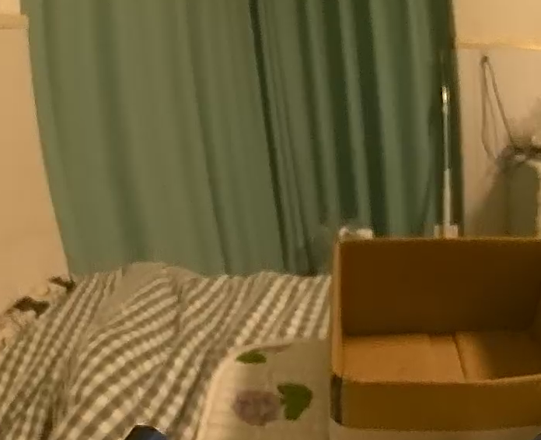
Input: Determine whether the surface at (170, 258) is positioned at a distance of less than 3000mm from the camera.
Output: yes
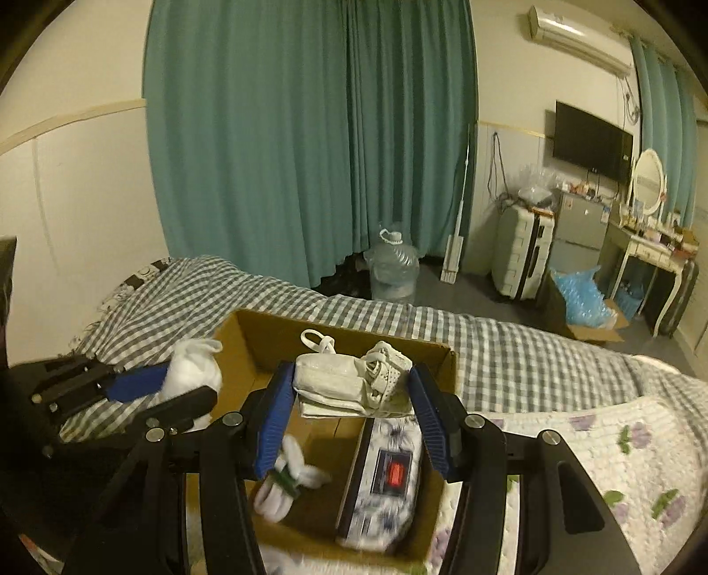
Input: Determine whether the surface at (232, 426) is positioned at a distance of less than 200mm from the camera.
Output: yes
